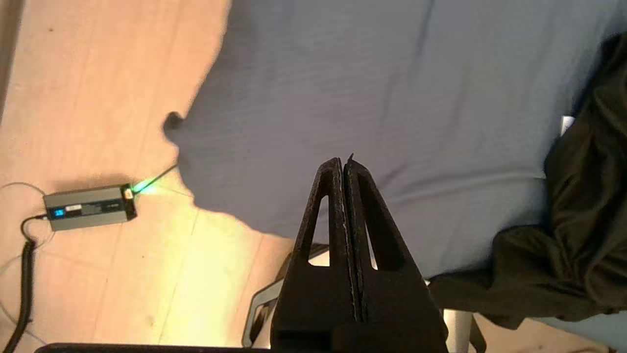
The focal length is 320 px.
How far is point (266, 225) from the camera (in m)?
0.371
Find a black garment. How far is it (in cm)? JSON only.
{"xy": [556, 275], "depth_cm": 33.3}
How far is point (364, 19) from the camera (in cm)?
30.3
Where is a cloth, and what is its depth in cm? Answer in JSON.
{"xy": [427, 85], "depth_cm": 31.7}
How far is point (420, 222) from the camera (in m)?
0.351
